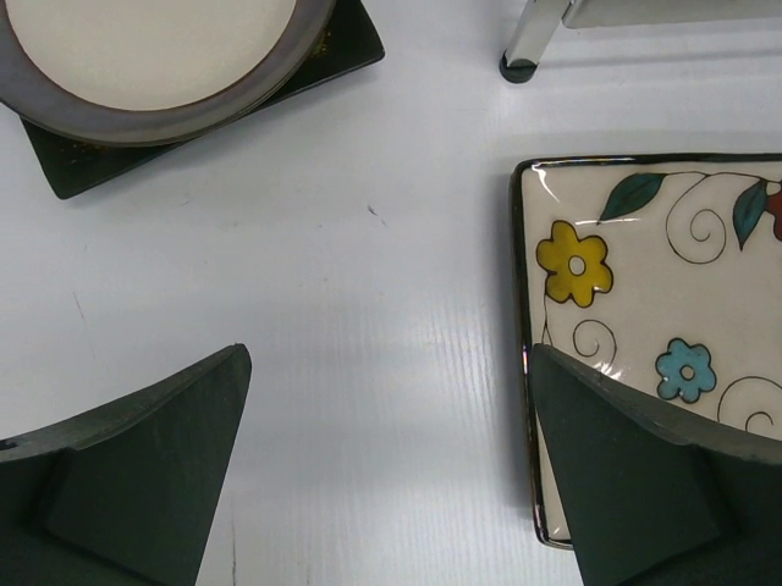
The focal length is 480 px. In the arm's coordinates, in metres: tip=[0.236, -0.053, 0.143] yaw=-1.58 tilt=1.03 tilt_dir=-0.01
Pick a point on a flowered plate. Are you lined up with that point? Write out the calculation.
Flowered plate: pixel (650, 255)
Going straight down, the gripper lands at: (390, 361)
Offset right in the image ≈ 0.149 m
Offset up in the image ≈ 0.060 m
Image right, in the arm's axes = (cos(yaw), sin(yaw)) = (cos(-1.58), sin(-1.58)) = (-0.009, -1.000)
Image up, in the arm's axes = (-sin(yaw), cos(yaw)) = (1.000, -0.009)
Move = offset right × image right + offset up × image up = 0.149 × (-0.009, -1.000) + 0.060 × (1.000, -0.009) = (0.059, -0.150) m
Goal = tip + move = (0.236, -0.053) + (0.059, -0.150) = (0.295, -0.203) m
Distance to move = √(0.059² + (-0.150)²) = 0.161 m
Lined up (within 0.02 m)? 0.161 ≥ 0.02, so no
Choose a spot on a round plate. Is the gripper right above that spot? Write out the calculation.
Round plate: pixel (31, 94)
Going straight down, the gripper lands at: (390, 361)
Offset right in the image ≈ -0.193 m
Offset up in the image ≈ 0.141 m
Image right, in the arm's axes = (cos(yaw), sin(yaw)) = (cos(-1.58), sin(-1.58)) = (-0.009, -1.000)
Image up, in the arm's axes = (-sin(yaw), cos(yaw)) = (1.000, -0.009)
Move = offset right × image right + offset up × image up = -0.193 × (-0.009, -1.000) + 0.141 × (1.000, -0.009) = (0.143, 0.192) m
Goal = tip + move = (0.236, -0.053) + (0.143, 0.192) = (0.379, 0.139) m
Distance to move = √(0.143² + 0.192²) = 0.239 m
Lined up (within 0.02 m)? 0.239 ≥ 0.02, so no
